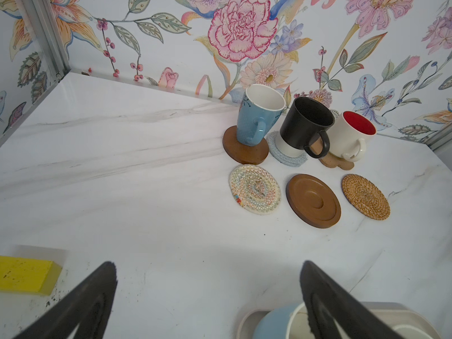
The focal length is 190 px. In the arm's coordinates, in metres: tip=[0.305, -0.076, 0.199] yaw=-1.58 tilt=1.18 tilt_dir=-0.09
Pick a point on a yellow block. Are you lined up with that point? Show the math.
Yellow block: at (19, 274)
Going straight down, the gripper lands at: (177, 312)
Offset right in the picture ≈ -0.174 m
Offset up in the picture ≈ 0.024 m
Picture right, in the arm's axes = (cos(yaw), sin(yaw)) = (cos(-1.58), sin(-1.58)) = (-0.009, -1.000)
Picture up, in the arm's axes = (-sin(yaw), cos(yaw)) = (1.000, -0.009)
Move = offset right × picture right + offset up × picture up = -0.174 × (-0.009, -1.000) + 0.024 × (1.000, -0.009) = (0.026, 0.174) m
New position = tip + move = (0.305, -0.076) + (0.026, 0.174) = (0.331, 0.098) m
Distance to move = √(0.026² + 0.174²) = 0.176 m
Lined up (within 0.02 m)? 0.176 ≥ 0.02, so no
